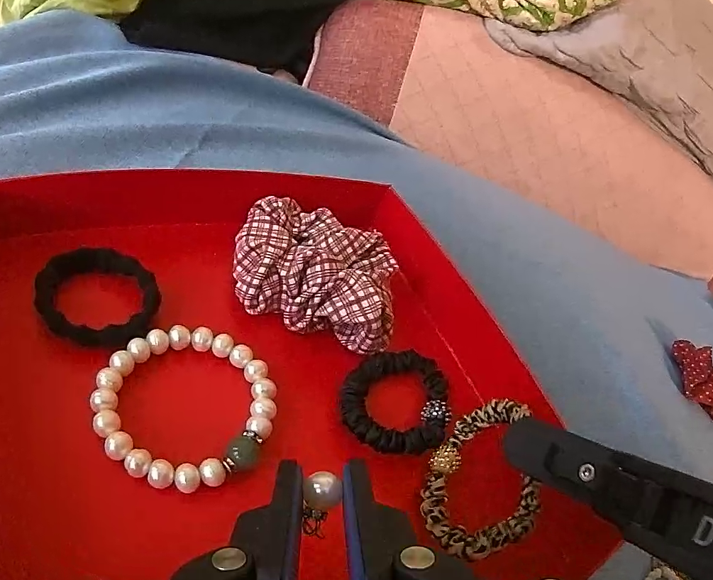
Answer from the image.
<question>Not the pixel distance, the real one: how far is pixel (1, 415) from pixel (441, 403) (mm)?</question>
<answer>179 mm.</answer>
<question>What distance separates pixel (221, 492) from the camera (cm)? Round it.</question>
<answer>13 cm.</answer>
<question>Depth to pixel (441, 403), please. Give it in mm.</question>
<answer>185 mm.</answer>
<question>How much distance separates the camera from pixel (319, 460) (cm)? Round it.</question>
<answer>15 cm.</answer>
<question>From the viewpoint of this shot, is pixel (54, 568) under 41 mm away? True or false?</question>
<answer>False.</answer>
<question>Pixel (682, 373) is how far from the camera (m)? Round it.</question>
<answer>0.33 m.</answer>
